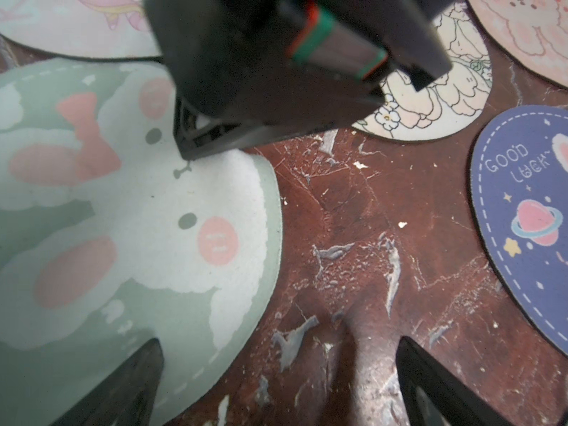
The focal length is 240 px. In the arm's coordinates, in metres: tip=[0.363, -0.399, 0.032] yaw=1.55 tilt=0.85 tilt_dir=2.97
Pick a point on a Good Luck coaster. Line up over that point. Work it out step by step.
Good Luck coaster: pixel (547, 221)
Spot straight below the gripper: (274, 342)
Offset right in the image: about 0.175 m
Offset up in the image: about 0.062 m
Image right, in the arm's axes = (cos(yaw), sin(yaw)) = (cos(1.55), sin(1.55)) = (0.021, 1.000)
Image up, in the arm's axes = (-sin(yaw), cos(yaw)) = (-1.000, 0.021)
Move = offset right * image right + offset up * image up = 0.175 * (0.021, 1.000) + 0.062 * (-1.000, 0.021) = (-0.058, 0.176) m
Goal = tip + move = (0.363, -0.399) + (-0.058, 0.176) = (0.305, -0.223) m
Length of the move = sqrt((-0.058)^2 + 0.176^2) = 0.185 m
Already lined up (within 0.02 m)? 0.185 >= 0.02, so no
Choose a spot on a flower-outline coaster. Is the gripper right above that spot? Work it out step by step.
Flower-outline coaster: pixel (430, 95)
Spot straight below the gripper: (274, 342)
Offset right in the image: about 0.110 m
Offset up in the image: about 0.145 m
Image right, in the arm's axes = (cos(yaw), sin(yaw)) = (cos(1.55), sin(1.55)) = (0.021, 1.000)
Image up, in the arm's axes = (-sin(yaw), cos(yaw)) = (-1.000, 0.021)
Move = offset right * image right + offset up * image up = 0.110 * (0.021, 1.000) + 0.145 * (-1.000, 0.021) = (-0.143, 0.113) m
Goal = tip + move = (0.363, -0.399) + (-0.143, 0.113) = (0.220, -0.286) m
Length of the move = sqrt((-0.143)^2 + 0.113^2) = 0.182 m
Lined up (within 0.02 m)? 0.182 >= 0.02, so no
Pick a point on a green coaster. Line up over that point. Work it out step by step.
Green coaster: pixel (104, 228)
Spot straight below the gripper: (274, 342)
Offset right in the image: about -0.079 m
Offset up in the image: about 0.046 m
Image right, in the arm's axes = (cos(yaw), sin(yaw)) = (cos(1.55), sin(1.55)) = (0.021, 1.000)
Image up, in the arm's axes = (-sin(yaw), cos(yaw)) = (-1.000, 0.021)
Move = offset right * image right + offset up * image up = -0.079 * (0.021, 1.000) + 0.046 * (-1.000, 0.021) = (-0.048, -0.078) m
Goal = tip + move = (0.363, -0.399) + (-0.048, -0.078) = (0.315, -0.477) m
Length of the move = sqrt((-0.048)^2 + (-0.078)^2) = 0.092 m
Already lined up (within 0.02 m)? 0.092 >= 0.02, so no
